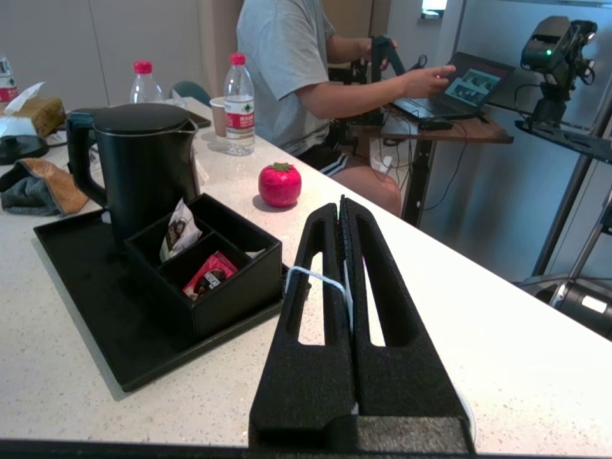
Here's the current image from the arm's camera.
Q1. The red ornament at (280,185) closer than the white CHALI packet at (180,233)? (yes/no)
A1. No.

Q2. Please report the distance between the lens and the red packet at (209,273).
A2. Approximately 479 mm.

Q3. Does the camera see point (22,173) from a shorter distance than the kettle at (142,166)? (yes/no)
A3. No.

Q4. Going by depth from the camera, is the black tray at (87,280) the nearer one relative to point (326,104)? (yes/no)
A4. Yes.

Q5. For point (2,41) and point (88,234), which is farther from the camera?
A5. Point (2,41).

Q6. Which is more close to camera, point (393,229) or point (145,138)?
A6. Point (145,138).

